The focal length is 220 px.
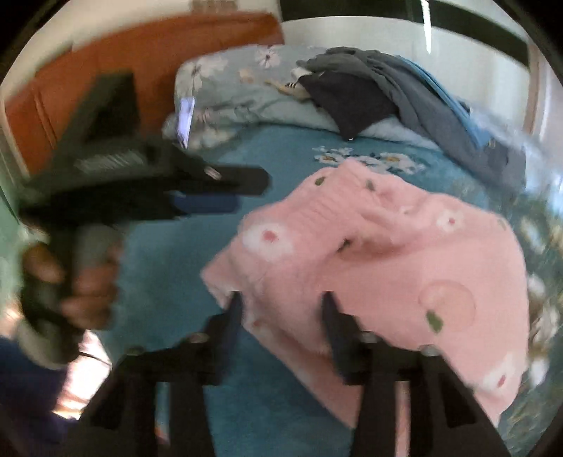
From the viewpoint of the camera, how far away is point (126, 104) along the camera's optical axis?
0.114m

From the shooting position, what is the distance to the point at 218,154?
47.8 centimetres

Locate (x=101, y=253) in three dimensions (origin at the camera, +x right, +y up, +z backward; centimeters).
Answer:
(-11.7, -0.8, -10.5)

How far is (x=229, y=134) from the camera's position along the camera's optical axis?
562 mm

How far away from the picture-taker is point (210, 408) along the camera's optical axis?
140 millimetres

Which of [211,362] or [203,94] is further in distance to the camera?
[203,94]

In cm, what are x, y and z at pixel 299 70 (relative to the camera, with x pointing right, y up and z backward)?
(4.6, 41.9, -40.6)

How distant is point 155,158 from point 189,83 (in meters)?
0.792

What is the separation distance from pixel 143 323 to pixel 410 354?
0.257 metres

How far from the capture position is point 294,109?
483 millimetres

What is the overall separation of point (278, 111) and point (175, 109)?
479mm

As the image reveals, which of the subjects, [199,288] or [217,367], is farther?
[199,288]

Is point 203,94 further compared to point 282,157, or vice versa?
point 203,94

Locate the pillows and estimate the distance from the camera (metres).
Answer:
[229, 88], 0.556 metres

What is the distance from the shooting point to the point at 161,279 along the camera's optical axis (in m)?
0.244

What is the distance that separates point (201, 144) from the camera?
55.8 cm

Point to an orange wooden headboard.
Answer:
(106,67)

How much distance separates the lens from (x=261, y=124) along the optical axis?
56.7 cm

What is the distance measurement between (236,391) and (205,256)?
168 millimetres
